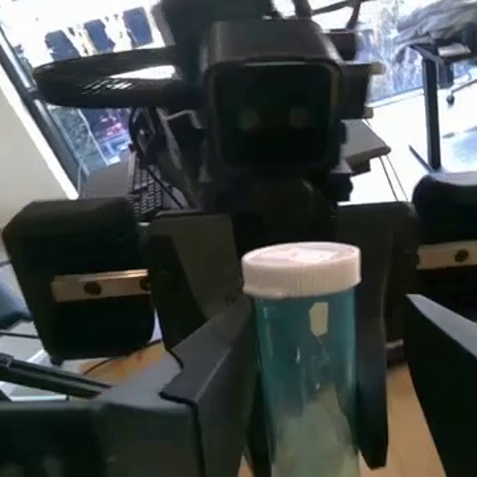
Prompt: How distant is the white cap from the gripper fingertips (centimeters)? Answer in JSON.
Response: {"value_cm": 2.5}

